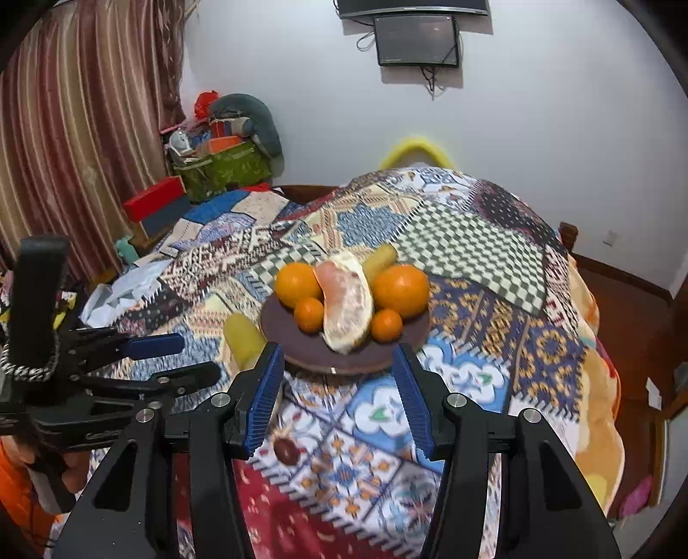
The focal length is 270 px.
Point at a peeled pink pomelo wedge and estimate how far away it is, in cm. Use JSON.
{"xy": [345, 301], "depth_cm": 27.1}
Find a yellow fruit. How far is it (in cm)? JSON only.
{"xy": [380, 260], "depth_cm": 33.6}
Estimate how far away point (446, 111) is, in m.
1.02
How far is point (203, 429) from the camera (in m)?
0.06
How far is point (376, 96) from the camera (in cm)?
111.9
